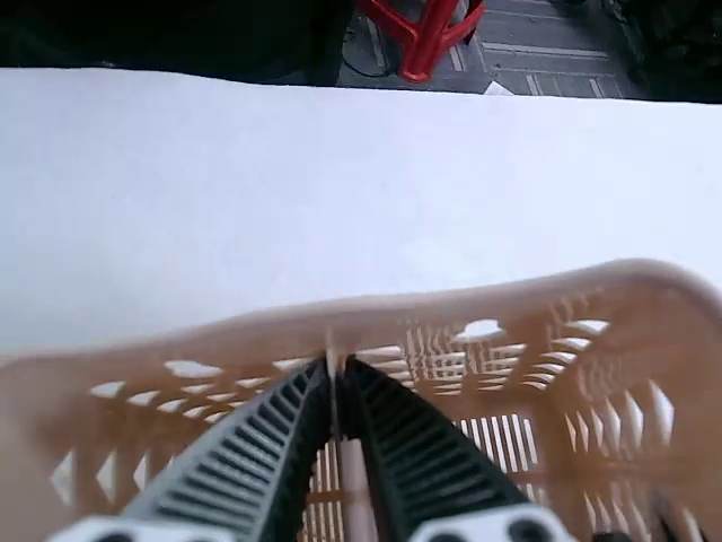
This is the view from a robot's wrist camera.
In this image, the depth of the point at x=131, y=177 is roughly 31.1 cm.
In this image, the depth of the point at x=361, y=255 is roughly 31.9 cm.
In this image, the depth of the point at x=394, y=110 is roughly 36.3 cm.
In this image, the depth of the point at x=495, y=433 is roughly 24.4 cm.
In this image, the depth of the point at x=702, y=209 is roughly 38.1 cm.
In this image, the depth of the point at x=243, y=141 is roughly 33.2 cm.
